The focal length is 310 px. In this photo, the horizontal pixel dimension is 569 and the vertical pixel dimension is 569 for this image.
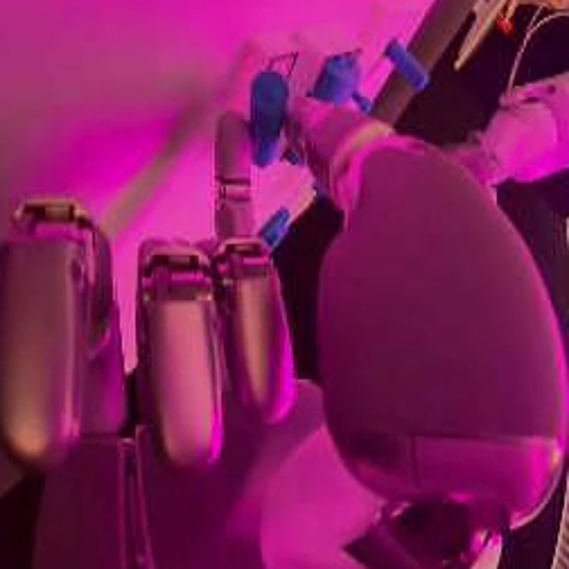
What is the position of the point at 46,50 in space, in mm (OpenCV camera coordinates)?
(-61, -43, 52)

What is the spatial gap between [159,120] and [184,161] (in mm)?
33

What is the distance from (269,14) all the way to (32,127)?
9.6 cm

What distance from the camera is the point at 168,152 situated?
123mm

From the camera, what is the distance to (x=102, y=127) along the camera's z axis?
8.5 cm

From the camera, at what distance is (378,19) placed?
6.93 inches

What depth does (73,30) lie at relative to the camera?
0.054 meters

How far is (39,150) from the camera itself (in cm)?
7.0

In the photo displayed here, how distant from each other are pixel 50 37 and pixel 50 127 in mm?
24

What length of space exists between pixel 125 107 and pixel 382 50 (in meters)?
0.220

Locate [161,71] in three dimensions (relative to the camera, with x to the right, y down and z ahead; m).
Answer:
(-0.043, -0.057, 0.087)

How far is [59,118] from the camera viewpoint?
0.069 meters

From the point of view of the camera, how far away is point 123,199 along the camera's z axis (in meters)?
0.120

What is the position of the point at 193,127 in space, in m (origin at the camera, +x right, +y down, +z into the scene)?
(-0.042, -0.055, 0.124)

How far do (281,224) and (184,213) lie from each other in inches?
7.76

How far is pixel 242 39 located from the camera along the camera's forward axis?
10.4cm

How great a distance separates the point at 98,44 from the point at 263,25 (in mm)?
71

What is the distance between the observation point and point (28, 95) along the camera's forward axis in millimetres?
56
